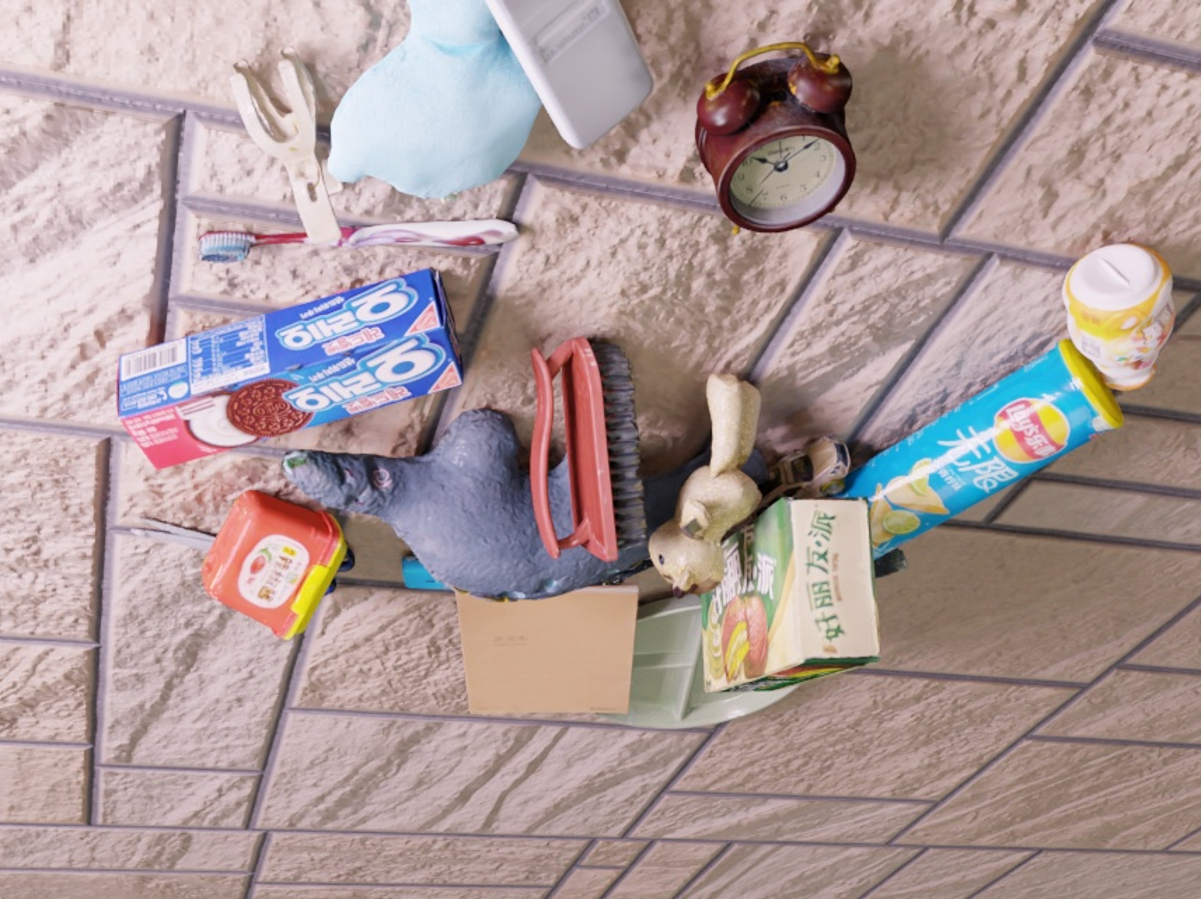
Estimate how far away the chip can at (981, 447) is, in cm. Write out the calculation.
Edges: (870, 513), (1103, 378)
True size across the line of sight: about 19.4 cm
Apparent size = sqrt((1103 - 870)^2 + (513 - 378)^2) = 269 px
Focal length: about 1290 px
Depth = focal length * true size / apparent size = 1290 * 19.4 / 269 = 93.0 cm
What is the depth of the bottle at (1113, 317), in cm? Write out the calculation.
Edges: (1121, 242), (1121, 391)
True size across the line of sight: about 9.7 cm
Apparent size = 391 - 242 = 149 px
Depth = focal length * true size / apparent size = 1290 * 9.7 / 149 = 84.0 cm
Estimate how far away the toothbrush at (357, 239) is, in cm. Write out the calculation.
Edges: (199, 247), (520, 233)
True size across the line of sight: about 18.7 cm
Apparent size = sqrt((520 - 199)^2 + (247 - 233)^2) = 321 px
Depth = focal length * true size / apparent size = 1290 * 18.7 / 321 = 75.1 cm
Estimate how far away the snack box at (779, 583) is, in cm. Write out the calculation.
Edges: (788, 497), (788, 686)
True size across the line of sight: about 14.1 cm
Apparent size = 686 - 497 = 189 px
Depth = focal length * true size / apparent size = 1290 * 14.1 / 189 = 96.2 cm
